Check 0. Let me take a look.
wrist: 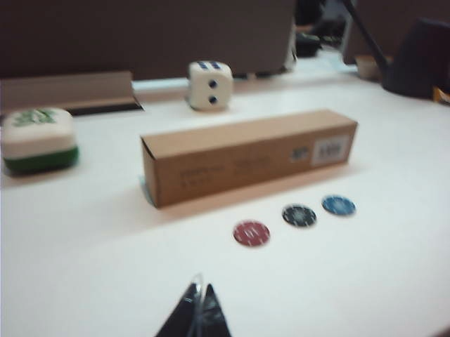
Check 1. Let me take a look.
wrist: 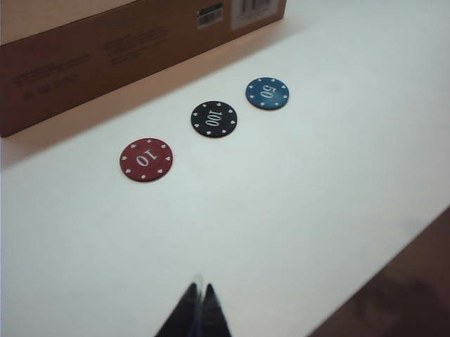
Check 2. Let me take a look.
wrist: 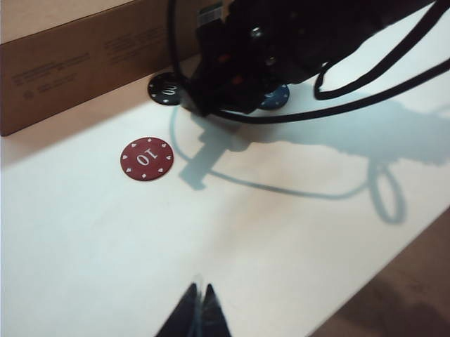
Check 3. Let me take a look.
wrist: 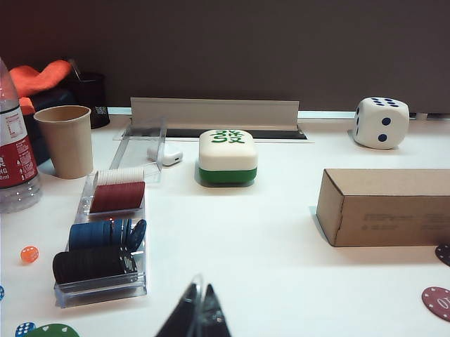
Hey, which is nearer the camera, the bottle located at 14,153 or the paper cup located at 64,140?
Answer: The bottle
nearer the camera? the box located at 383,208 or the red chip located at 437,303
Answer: The red chip
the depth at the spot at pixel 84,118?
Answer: 45.6 centimeters
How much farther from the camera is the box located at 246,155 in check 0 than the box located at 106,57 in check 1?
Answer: 13.4 centimeters
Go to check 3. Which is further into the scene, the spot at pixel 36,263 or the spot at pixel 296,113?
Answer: The spot at pixel 296,113
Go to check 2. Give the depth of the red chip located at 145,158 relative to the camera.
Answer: 23.8 centimeters
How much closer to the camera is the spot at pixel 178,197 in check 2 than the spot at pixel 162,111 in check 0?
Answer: 40.6 centimeters
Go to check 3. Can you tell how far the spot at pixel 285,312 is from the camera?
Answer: 28.0 centimeters
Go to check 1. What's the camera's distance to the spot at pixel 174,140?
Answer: 25.0 centimeters
